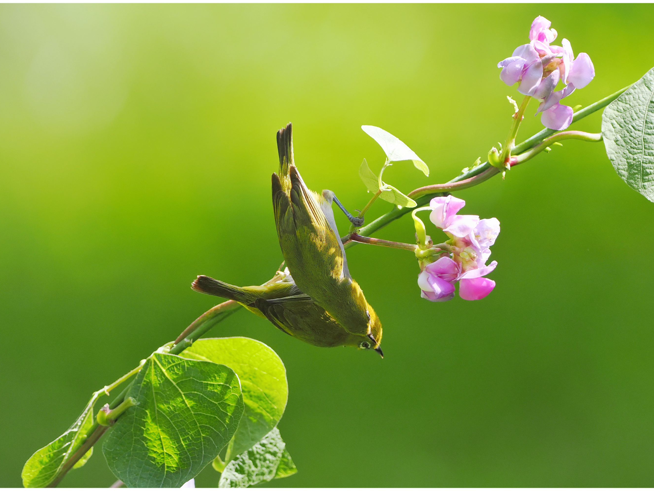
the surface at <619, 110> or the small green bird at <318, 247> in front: the surface at <619, 110>
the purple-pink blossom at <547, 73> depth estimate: 11.4 inches
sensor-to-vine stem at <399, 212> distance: 12.1 inches
